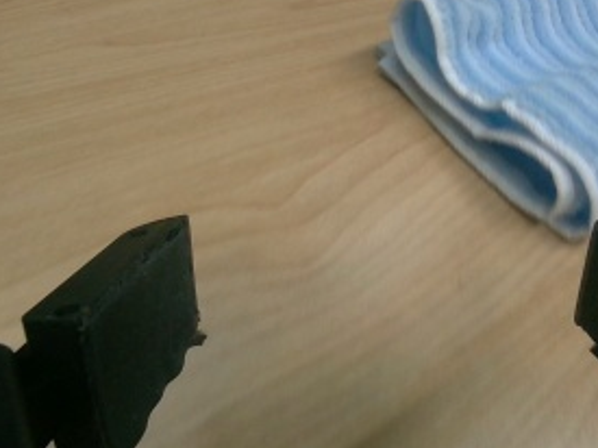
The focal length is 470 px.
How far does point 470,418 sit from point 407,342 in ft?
0.09

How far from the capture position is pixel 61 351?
0.07 m

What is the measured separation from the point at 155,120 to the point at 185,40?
53 millimetres

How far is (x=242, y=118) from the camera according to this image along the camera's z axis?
0.19m

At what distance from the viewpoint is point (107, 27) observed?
0.21 metres

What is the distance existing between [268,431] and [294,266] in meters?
0.05

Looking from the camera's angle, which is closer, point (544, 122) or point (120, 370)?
point (120, 370)

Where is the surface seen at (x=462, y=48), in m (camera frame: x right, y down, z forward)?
(0.067, -0.072, 0.188)

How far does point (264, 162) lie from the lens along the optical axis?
0.17 m

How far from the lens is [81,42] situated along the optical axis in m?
0.21

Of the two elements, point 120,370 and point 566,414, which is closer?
point 120,370

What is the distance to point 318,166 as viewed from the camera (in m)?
0.18

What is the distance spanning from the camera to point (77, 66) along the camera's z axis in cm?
19.8

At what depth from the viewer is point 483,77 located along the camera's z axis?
0.605 feet

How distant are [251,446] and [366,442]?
29mm

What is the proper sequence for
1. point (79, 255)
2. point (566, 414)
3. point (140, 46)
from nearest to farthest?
point (566, 414)
point (79, 255)
point (140, 46)

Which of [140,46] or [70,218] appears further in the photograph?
[140,46]

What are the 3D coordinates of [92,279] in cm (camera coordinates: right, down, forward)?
(-3.1, 0.8, 7.4)

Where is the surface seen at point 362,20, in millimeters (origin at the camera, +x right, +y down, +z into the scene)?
(32, -103, 237)

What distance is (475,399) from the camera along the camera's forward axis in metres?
0.13

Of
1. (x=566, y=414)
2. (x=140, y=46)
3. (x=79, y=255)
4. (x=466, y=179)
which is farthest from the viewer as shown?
(x=140, y=46)

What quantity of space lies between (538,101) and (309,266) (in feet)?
0.34

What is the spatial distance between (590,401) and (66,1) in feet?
0.86
